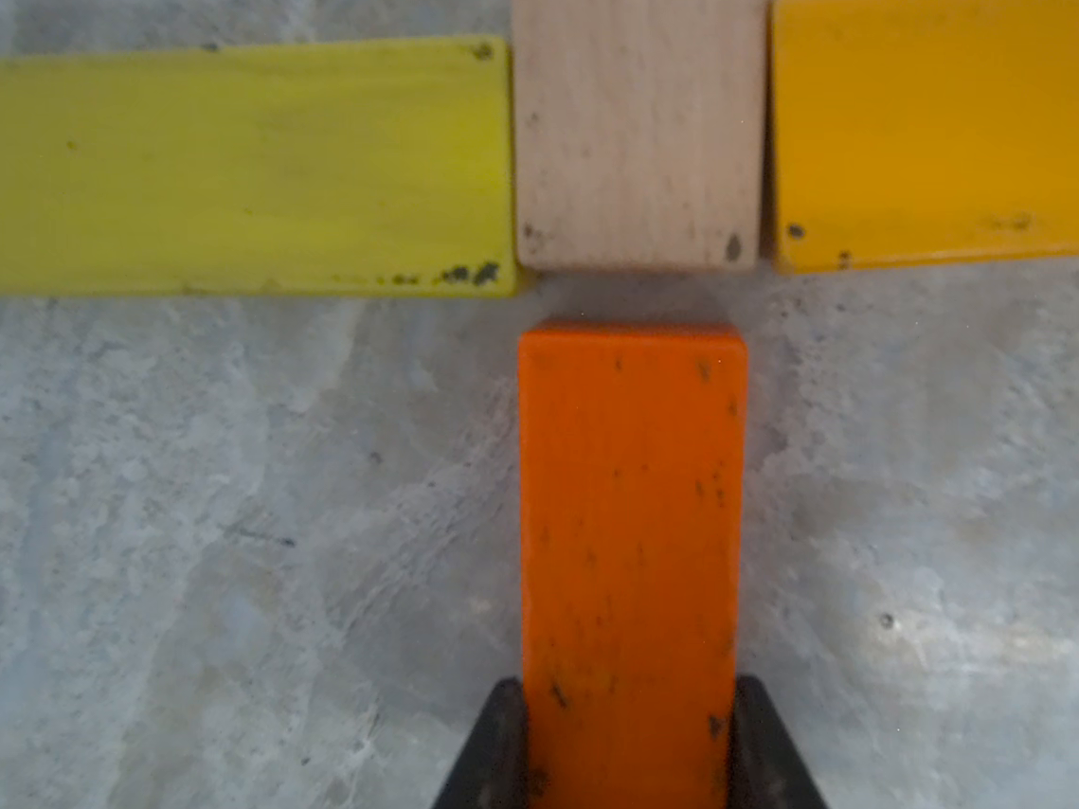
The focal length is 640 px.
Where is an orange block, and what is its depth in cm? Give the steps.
Location: (633, 397)
Opposite edges: (523, 612), (736, 612)
Apparent size = 736 - 523 = 213 px
Actual size ≈ 2.8 cm
Distance = focal length * actual size / apparent size = 640 * 2.8 / 213 = 8.4 cm
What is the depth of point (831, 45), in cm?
6.9
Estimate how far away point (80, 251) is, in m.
0.09
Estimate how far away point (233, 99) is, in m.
0.08
